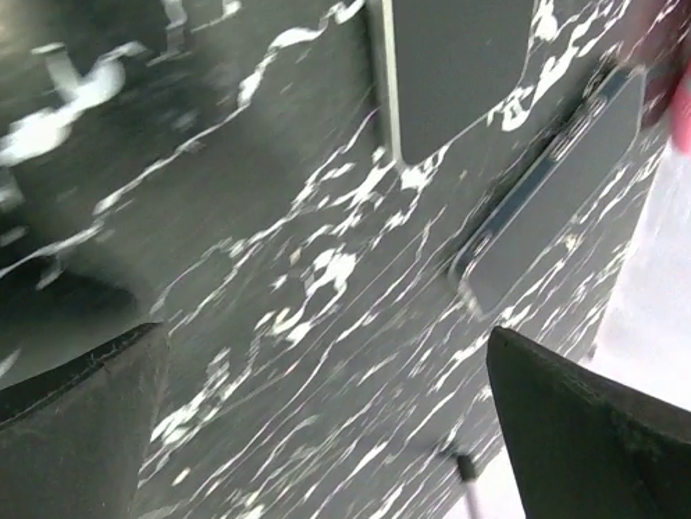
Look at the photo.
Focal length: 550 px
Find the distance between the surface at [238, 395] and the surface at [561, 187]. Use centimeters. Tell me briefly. The surface at [238, 395] and the surface at [561, 187] are 20.2 cm apart.
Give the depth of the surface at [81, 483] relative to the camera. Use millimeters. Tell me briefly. The distance between the lens and the surface at [81, 483] is 98 mm.
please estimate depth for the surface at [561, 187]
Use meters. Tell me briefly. The distance between the lens and the surface at [561, 187] is 0.296 m.
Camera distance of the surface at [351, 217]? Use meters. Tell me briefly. From the lens, the surface at [351, 217] is about 0.199 m away.
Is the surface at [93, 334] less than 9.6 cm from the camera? no
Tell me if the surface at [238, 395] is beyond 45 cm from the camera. no
